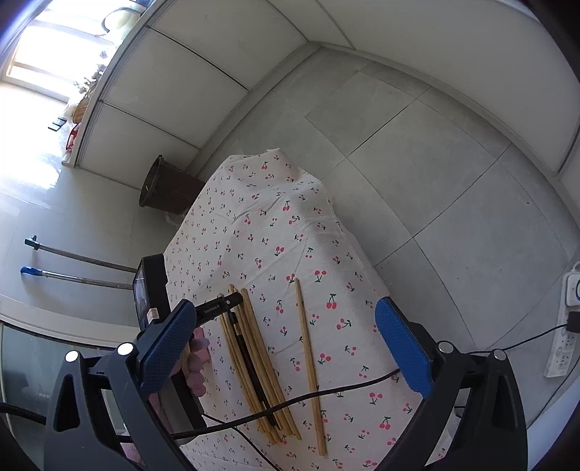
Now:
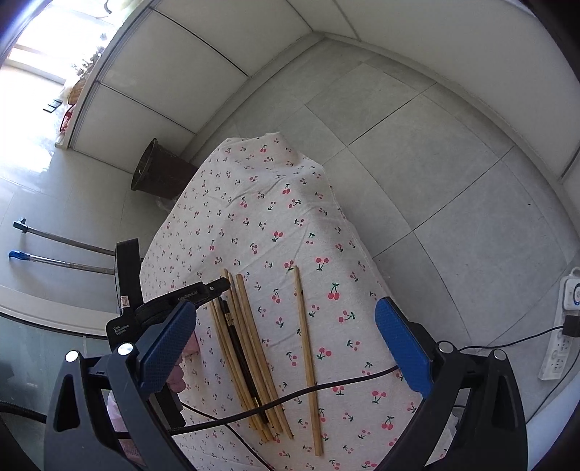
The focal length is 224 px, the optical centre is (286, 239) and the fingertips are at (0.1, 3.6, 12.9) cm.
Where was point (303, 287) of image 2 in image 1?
[304, 298]
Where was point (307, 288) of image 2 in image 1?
[308, 298]
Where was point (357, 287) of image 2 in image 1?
[353, 297]
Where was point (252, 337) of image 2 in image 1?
[258, 345]
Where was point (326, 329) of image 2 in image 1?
[325, 336]
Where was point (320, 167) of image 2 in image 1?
[319, 182]
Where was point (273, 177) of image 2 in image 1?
[273, 194]
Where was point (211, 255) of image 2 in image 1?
[219, 270]
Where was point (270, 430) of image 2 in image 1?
[277, 432]
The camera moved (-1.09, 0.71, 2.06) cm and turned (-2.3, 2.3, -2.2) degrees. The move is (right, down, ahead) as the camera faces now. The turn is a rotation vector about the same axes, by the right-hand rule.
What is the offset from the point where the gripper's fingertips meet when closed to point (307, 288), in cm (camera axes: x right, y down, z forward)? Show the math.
Same point in image 1: (308, 298)
Lens distortion: too large to triangulate
Depth by eye: about 24.3 cm
Right of the camera = (x - centre x) * depth / focal length = (307 - 286) * 24.3 / 224 = 2.3 cm
Down from the camera = (y - centre y) * depth / focal length = (288 - 239) * 24.3 / 224 = 5.3 cm
Offset = (right, down, depth) - fingertips = (2.3, 5.3, 24.3) - (0.1, 3.6, 12.9) = (2.2, 1.7, 11.4) cm
Would the fingertips close on that exact spot? no
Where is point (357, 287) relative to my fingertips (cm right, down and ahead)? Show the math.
Same point in image 1: (353, 297)
Lens distortion: small
Corrected for the turn = (353, 297) rotated by (2.3, -2.3, 2.2) degrees = (341, 289)
Disparity in x = 341 - 357 = -16 px
Pixels from centre = 341 - 286 = 55 px
Depth = (focal length * move right - pixels from centre * move ahead) / disparity = (224 * (-1.09) - 55 * 2.06) / (-16) = (-244.16 - 113.3) / (-16) = -357.46 / (-16) = 22.3 cm
Right of the camera: about 7.5 cm
Down from the camera: about 5.1 cm
Offset = (right, down, depth) - fingertips = (7.5, 5.1, 22.3) - (0.1, 3.6, 12.9) = (7.4, 1.5, 9.4) cm
Would the fingertips close on that exact spot? no
